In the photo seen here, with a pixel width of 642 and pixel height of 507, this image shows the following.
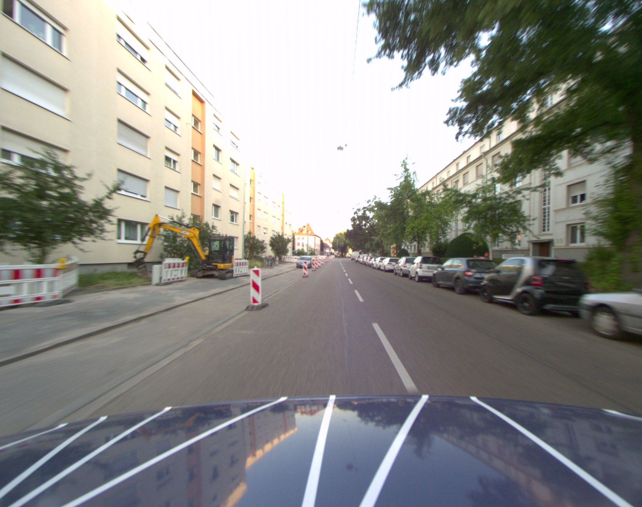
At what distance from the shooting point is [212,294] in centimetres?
1119

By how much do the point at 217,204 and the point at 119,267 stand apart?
1214cm

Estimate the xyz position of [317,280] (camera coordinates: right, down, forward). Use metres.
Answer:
(-0.16, 1.83, 18.69)

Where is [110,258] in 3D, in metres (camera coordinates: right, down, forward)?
(-11.30, 0.26, 15.32)

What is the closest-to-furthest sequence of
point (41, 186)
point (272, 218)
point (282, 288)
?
point (41, 186) < point (282, 288) < point (272, 218)

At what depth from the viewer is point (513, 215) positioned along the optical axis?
627 inches

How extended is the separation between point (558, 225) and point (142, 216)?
99.7 ft

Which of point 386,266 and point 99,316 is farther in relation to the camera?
point 386,266

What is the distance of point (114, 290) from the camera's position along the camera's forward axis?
10959mm

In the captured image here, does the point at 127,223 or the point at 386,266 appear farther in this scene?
the point at 386,266

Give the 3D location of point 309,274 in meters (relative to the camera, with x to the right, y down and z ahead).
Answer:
(-0.93, 1.87, 24.64)

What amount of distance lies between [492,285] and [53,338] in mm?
10849

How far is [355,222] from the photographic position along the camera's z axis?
5608 centimetres

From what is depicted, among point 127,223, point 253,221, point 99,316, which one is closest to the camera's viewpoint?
point 99,316

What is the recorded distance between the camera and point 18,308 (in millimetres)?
7074

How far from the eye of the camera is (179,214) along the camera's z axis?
69.4 ft

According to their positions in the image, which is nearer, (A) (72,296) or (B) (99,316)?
(B) (99,316)

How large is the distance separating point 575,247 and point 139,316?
2663cm

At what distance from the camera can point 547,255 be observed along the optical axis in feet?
75.5

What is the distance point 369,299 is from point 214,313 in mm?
5279

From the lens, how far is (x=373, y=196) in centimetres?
5766

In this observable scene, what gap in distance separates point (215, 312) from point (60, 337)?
10.9ft

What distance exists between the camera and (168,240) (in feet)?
65.1
